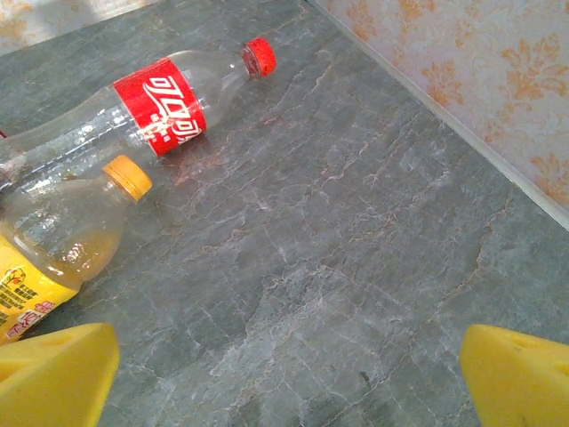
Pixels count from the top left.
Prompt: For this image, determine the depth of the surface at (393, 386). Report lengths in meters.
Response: 0.192 m

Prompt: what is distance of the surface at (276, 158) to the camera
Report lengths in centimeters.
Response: 28.1 cm

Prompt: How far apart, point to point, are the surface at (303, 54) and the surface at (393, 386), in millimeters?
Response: 302 mm

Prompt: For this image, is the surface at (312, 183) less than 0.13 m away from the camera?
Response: no

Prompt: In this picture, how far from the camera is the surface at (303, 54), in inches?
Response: 13.7 in

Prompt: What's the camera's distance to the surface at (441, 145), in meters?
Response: 0.277 m

